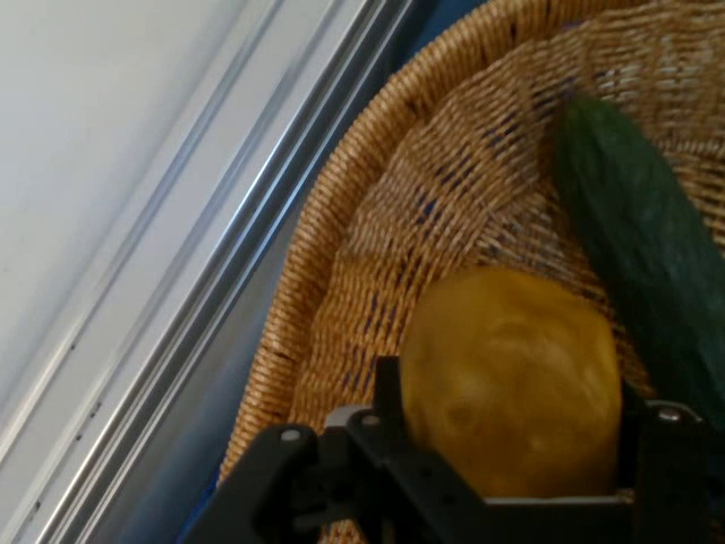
Q: Depth of the potato located at <510, 379> from the viewer, in cm?
A: around 13.6 cm
Q: Depth of pixel <426, 170> from the viewer, in cm?
A: around 27.0 cm
Q: Depth of pixel <221, 520> from the viewer, in cm?
A: around 10.7 cm
Q: Depth of the cucumber located at <646, 239> from the viewer, in cm?
A: around 24.1 cm
Q: Depth of pixel <182, 430> from the viewer, in cm?
A: around 40.5 cm
